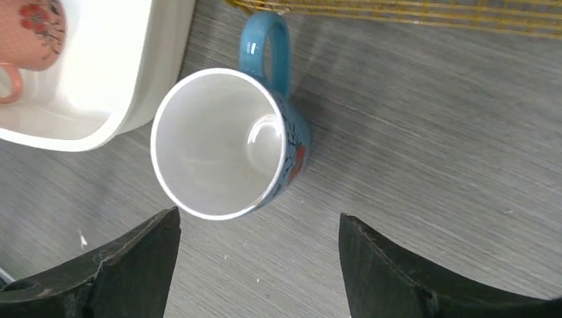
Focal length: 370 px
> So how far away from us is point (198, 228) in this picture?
32.4 centimetres
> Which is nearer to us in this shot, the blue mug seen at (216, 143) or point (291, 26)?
the blue mug seen at (216, 143)
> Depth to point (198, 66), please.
31.8 centimetres
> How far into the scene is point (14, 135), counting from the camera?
28.6 centimetres
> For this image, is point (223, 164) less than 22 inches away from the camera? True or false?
true
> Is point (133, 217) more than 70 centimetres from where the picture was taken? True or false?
false
